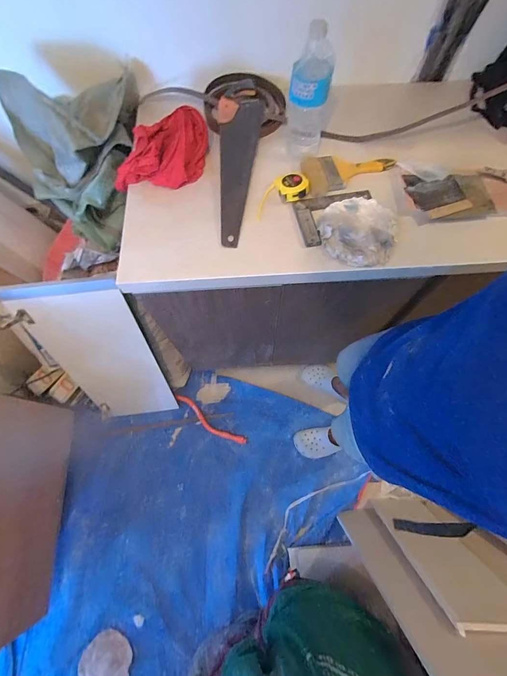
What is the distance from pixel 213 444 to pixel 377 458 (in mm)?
926

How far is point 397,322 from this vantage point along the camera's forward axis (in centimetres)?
93.3

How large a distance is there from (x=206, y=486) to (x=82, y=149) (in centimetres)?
121.3

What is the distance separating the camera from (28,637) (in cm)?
119.7

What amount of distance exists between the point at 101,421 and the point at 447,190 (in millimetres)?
1462

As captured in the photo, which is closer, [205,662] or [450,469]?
[450,469]

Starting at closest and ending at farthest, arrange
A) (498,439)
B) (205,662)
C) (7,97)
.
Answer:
(498,439), (7,97), (205,662)

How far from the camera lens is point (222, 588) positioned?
47.51 inches

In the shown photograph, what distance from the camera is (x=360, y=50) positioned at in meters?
0.850

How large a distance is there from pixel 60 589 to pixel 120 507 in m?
0.331

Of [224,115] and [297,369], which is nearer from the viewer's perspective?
[224,115]

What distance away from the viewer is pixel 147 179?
70.4 cm

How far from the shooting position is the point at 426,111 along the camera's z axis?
0.947m

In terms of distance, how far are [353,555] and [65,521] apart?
3.744 feet

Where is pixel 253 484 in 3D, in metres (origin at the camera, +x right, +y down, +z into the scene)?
(0.002, 0.602, 1.293)

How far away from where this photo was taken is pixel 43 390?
4.068 feet

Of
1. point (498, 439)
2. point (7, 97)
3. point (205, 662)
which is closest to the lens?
point (498, 439)

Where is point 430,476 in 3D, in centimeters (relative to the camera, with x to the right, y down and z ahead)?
(24.3, 19.0, 42.7)

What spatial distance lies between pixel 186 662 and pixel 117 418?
0.898m

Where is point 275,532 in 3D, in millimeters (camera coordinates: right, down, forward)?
(90, 766, 1246)

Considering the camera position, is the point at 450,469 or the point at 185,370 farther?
the point at 185,370

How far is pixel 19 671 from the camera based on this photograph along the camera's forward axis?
1.179m

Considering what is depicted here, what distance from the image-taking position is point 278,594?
0.927 m
